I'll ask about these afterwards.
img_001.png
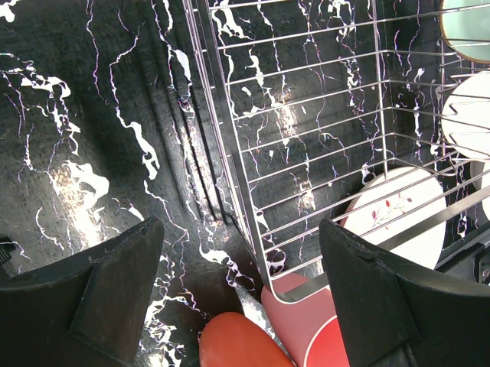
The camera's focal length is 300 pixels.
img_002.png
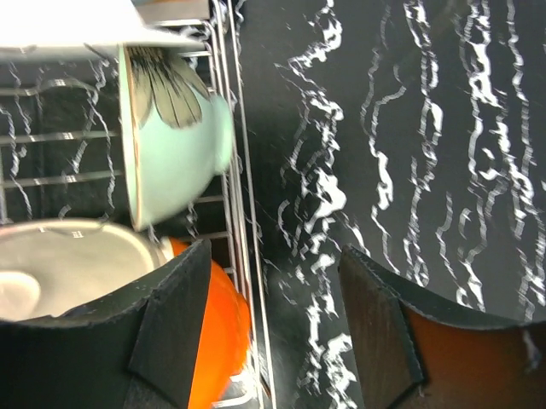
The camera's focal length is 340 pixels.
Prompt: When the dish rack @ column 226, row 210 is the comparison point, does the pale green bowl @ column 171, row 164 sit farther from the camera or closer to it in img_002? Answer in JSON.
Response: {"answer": "closer"}

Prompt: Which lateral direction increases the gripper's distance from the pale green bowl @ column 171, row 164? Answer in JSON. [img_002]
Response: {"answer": "right"}

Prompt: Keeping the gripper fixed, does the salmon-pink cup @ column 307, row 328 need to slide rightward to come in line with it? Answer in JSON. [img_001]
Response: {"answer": false}

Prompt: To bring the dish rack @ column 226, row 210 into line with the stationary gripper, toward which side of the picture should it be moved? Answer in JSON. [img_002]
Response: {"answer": "right"}

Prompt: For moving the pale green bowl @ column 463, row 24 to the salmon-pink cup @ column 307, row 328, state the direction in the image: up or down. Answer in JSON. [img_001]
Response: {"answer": "down"}

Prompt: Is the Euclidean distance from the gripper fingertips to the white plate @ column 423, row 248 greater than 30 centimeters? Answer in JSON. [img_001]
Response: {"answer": true}

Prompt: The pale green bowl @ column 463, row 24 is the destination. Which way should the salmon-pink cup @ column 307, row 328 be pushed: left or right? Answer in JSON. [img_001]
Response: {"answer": "right"}

